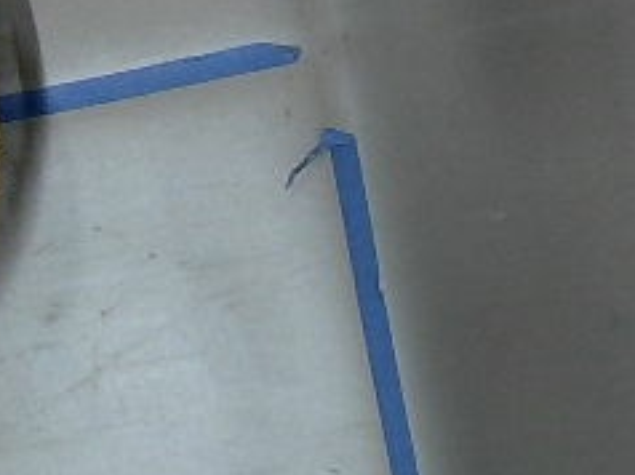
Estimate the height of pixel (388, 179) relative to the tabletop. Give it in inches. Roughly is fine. 0 inches
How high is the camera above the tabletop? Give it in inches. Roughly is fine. 18 inches
